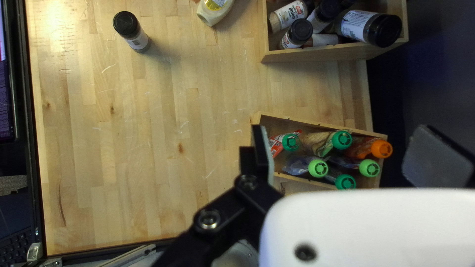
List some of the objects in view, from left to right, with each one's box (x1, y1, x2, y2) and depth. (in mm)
black laptop: [0, 0, 44, 267], 562 mm
spice bottle: [113, 11, 150, 53], 478 mm
wooden box: [251, 111, 387, 195], 604 mm
wooden box: [259, 0, 408, 63], 556 mm
spice bottle: [268, 0, 314, 34], 561 mm
pouch with green cap: [269, 130, 302, 158], 580 mm
spice bottle: [278, 19, 313, 49], 497 mm
pouch with green cap: [282, 156, 329, 178], 557 mm
pouch with green cap: [302, 130, 352, 157], 520 mm
spice bottle: [302, 34, 343, 48], 570 mm
spice bottle: [307, 0, 342, 34], 500 mm
pouch with green cap: [324, 168, 356, 190], 527 mm
pouch with green cap: [328, 156, 381, 177], 460 mm
spice bottle: [335, 10, 402, 48], 448 mm
pouch with orange cap: [344, 135, 393, 159], 489 mm

